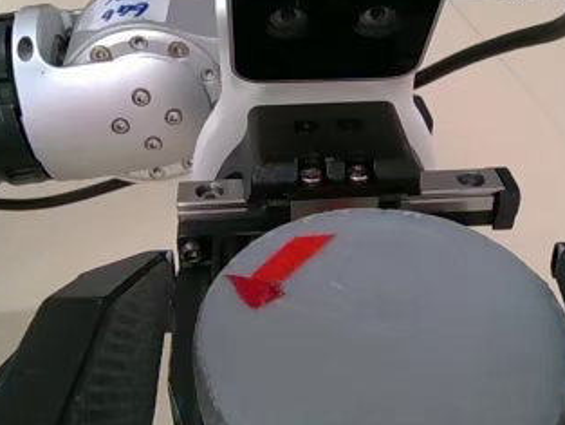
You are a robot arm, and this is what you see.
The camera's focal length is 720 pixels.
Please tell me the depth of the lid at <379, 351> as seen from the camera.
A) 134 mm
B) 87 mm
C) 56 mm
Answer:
B)
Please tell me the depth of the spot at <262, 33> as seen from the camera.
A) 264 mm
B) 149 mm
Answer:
B)
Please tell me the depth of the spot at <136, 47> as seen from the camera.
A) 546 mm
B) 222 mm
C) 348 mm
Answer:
B)
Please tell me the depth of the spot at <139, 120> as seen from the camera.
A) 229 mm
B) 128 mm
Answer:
A)
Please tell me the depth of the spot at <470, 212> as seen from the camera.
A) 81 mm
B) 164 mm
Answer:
B)
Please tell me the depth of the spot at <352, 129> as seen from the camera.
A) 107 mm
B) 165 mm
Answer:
B)
